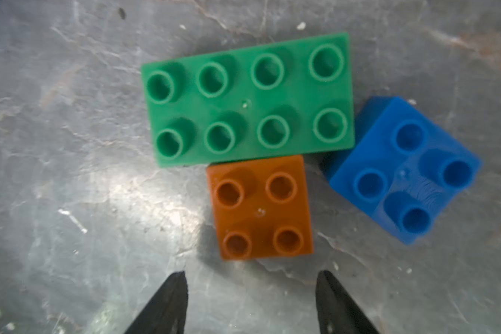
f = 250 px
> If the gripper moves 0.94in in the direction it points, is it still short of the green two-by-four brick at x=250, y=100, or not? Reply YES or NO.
NO
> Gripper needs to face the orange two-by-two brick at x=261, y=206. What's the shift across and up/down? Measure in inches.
0.1in right, 1.4in up
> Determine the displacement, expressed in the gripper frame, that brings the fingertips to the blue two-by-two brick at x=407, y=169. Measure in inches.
1.8in right, 1.9in up, 0.0in forward
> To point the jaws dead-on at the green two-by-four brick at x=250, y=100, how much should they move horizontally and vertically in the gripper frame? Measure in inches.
0.0in left, 2.5in up
